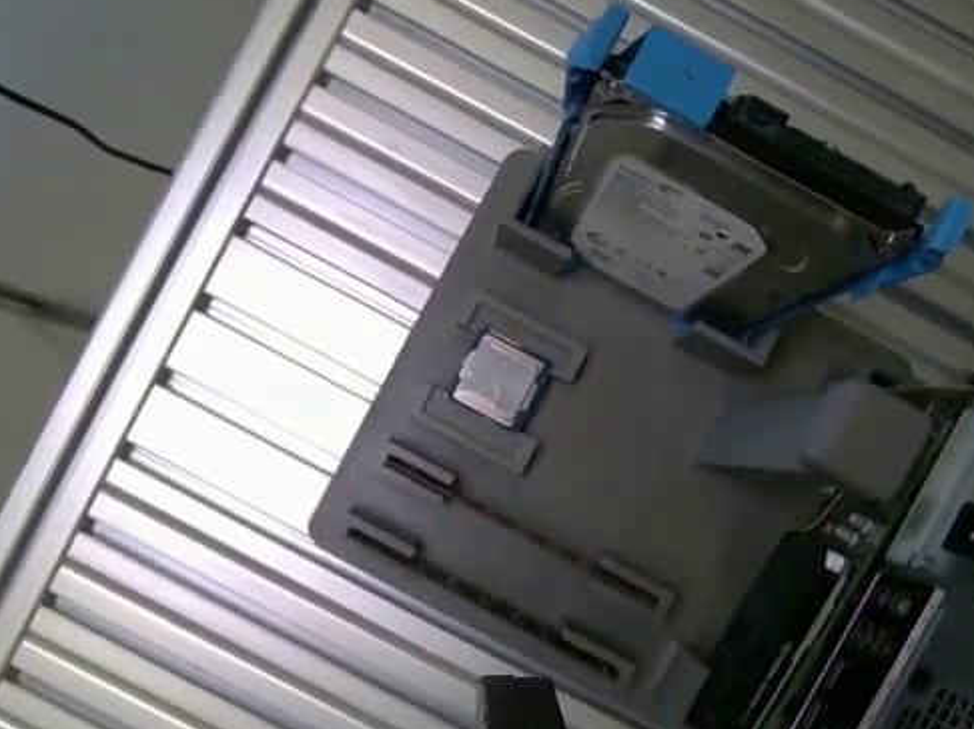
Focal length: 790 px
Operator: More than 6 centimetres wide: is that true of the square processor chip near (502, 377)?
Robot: Nope.
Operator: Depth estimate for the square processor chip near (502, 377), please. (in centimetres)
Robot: 35.2
